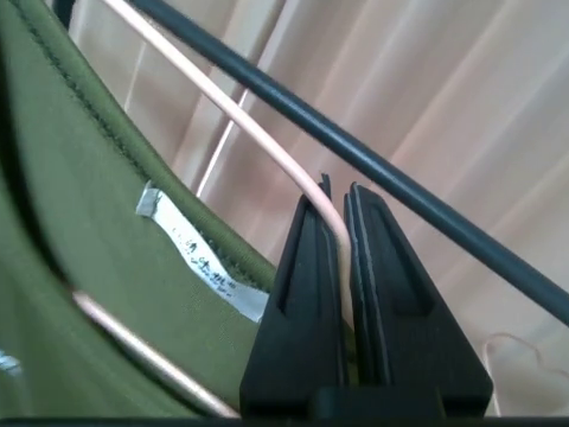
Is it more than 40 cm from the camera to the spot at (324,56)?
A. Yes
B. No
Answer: A.
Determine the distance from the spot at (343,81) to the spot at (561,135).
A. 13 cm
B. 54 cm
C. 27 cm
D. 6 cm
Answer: C.
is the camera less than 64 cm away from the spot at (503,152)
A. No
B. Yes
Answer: B.
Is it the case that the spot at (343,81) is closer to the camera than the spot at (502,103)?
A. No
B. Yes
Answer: A.
